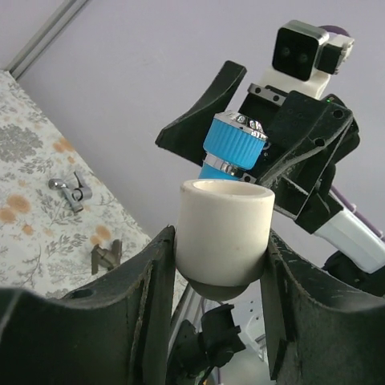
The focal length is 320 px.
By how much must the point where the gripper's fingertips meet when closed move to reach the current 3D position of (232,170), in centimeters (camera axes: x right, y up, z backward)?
(1.1, 3.3, -3.2)

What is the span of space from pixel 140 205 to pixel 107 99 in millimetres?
289

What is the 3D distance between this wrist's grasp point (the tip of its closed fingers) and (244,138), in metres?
0.060

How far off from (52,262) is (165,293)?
50.0 centimetres

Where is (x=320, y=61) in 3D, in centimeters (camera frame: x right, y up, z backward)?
(11.5, 11.8, -27.2)

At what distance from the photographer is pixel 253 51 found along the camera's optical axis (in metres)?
0.746

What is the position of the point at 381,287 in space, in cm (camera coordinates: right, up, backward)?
(31.0, -15.7, -48.6)

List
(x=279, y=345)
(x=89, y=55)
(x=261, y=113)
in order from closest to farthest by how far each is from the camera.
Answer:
1. (x=279, y=345)
2. (x=261, y=113)
3. (x=89, y=55)

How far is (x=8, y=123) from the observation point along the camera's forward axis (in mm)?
692

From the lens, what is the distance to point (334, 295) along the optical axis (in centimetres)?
6.8

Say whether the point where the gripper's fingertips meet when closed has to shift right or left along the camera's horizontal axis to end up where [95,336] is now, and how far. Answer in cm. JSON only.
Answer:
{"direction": "left", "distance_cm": 2.9}

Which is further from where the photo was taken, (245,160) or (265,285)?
(245,160)

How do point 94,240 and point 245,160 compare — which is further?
point 94,240

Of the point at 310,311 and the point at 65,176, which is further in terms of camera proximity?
the point at 65,176

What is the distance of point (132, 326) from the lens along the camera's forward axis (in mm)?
66

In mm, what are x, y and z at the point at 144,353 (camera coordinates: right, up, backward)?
(-11, -38, -76)

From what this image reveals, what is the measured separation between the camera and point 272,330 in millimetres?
96

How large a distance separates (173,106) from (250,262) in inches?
29.62

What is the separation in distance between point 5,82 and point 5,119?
14.9cm

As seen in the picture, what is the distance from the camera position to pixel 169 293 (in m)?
0.109

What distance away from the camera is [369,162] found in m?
0.739

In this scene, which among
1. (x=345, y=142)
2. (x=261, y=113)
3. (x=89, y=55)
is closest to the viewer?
(x=261, y=113)

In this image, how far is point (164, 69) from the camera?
795 millimetres

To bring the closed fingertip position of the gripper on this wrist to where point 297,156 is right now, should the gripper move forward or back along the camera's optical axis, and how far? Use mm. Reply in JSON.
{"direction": "forward", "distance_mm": 73}

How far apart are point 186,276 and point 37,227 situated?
0.533 meters

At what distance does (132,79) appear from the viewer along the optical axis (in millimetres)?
816

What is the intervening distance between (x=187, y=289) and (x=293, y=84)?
2.127 ft
